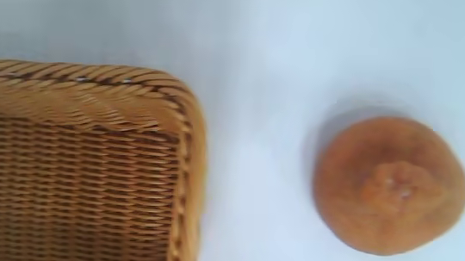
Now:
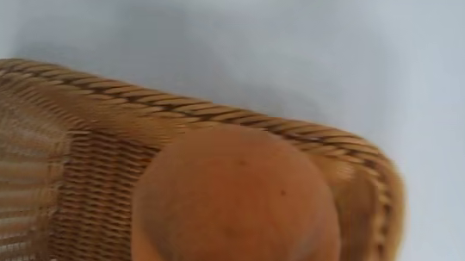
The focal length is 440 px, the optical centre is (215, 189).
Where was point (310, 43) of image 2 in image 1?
out of view
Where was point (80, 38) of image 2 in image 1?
out of view
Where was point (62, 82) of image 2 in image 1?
out of view
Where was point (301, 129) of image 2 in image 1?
[106, 73]
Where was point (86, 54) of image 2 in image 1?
out of view
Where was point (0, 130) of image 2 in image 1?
out of view
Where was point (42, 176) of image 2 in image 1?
out of view
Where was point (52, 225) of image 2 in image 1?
out of view
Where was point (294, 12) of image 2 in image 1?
out of view
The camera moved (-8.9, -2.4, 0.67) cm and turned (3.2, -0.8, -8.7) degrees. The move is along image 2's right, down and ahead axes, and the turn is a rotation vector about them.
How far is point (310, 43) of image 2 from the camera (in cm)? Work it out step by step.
Same point in image 1: out of view, so can't triangulate
Depth by eye ≈ 31.9 cm
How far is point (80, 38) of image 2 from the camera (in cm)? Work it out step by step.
Same point in image 1: out of view, so can't triangulate
Depth by eye ≈ 37.1 cm
